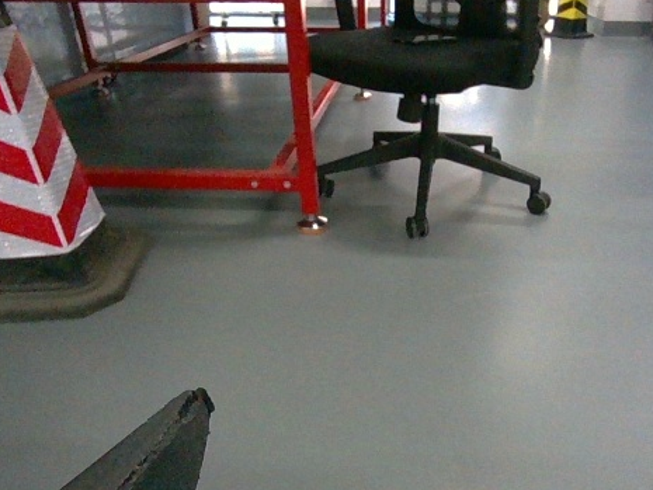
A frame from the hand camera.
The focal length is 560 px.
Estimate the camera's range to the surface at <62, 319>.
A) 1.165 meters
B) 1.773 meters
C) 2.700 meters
A)
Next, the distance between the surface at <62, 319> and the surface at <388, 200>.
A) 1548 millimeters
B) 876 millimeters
B)
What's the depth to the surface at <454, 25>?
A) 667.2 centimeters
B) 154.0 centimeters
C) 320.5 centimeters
B)
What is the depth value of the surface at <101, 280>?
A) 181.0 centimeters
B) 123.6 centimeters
B)
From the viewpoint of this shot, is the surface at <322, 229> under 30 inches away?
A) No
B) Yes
A)
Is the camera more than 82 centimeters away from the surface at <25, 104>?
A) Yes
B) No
A)
